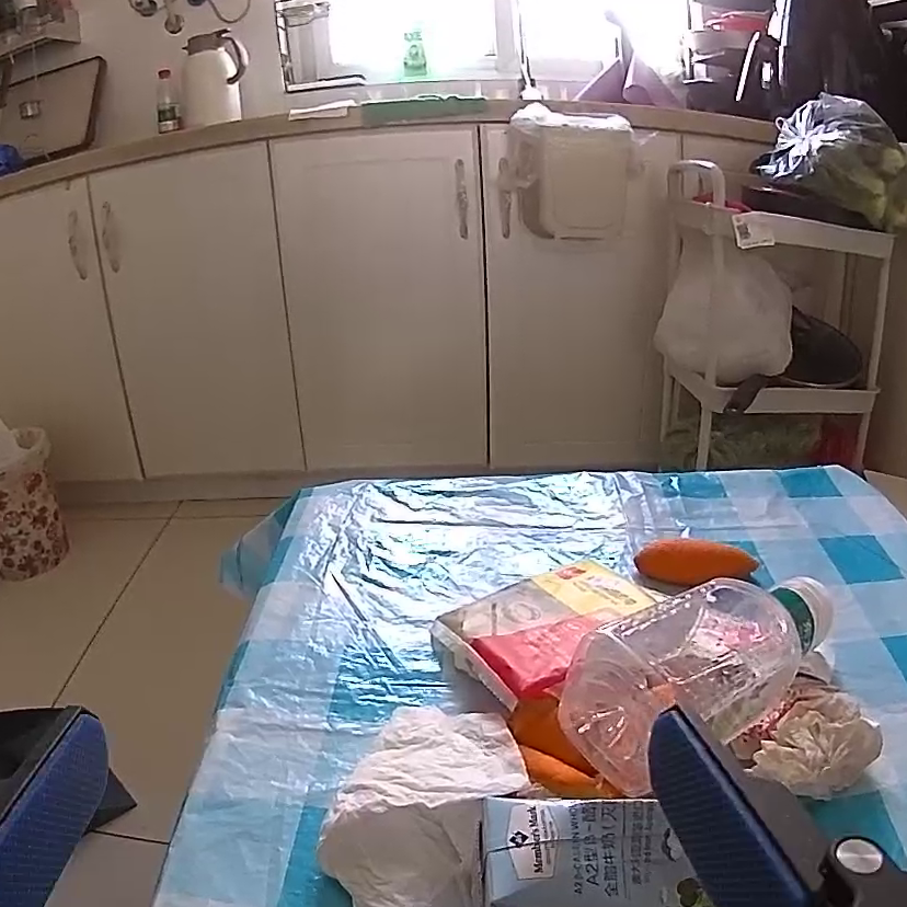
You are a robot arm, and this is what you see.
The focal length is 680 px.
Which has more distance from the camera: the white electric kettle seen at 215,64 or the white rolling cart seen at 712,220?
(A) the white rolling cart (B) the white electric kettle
B
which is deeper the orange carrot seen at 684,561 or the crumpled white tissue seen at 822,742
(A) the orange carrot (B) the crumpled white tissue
A
